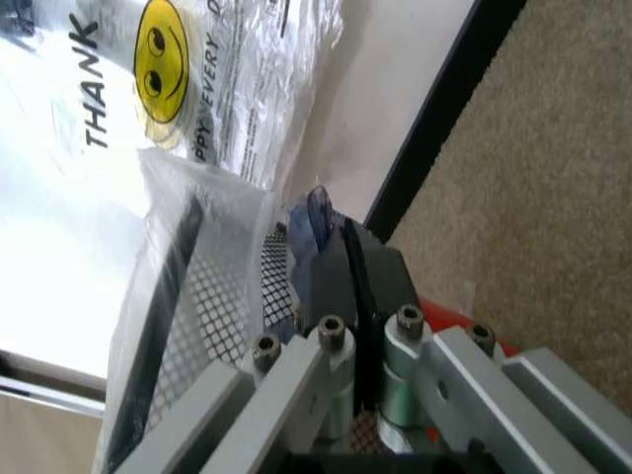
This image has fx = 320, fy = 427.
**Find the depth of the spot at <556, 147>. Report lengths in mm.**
276 millimetres

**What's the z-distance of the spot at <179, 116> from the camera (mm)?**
394 millimetres

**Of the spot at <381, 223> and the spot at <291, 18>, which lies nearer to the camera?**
the spot at <291, 18>

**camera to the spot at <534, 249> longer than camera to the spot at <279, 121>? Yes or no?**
no

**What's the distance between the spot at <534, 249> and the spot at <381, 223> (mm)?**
263 millimetres

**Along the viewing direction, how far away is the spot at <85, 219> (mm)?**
571 millimetres

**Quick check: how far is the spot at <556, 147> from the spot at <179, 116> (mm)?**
400 millimetres

